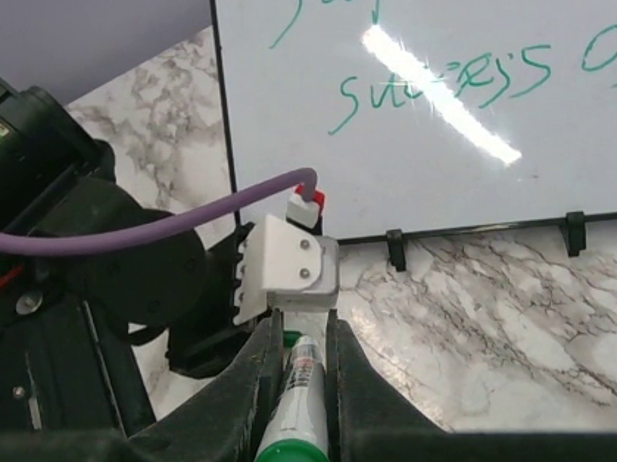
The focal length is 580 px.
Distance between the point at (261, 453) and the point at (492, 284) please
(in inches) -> 16.6 in
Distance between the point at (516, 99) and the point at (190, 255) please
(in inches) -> 12.0 in
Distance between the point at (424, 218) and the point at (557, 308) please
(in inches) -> 5.1 in
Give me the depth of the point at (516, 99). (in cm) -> 46.2 cm
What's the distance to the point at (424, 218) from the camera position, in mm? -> 489 mm
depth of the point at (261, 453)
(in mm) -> 82 mm
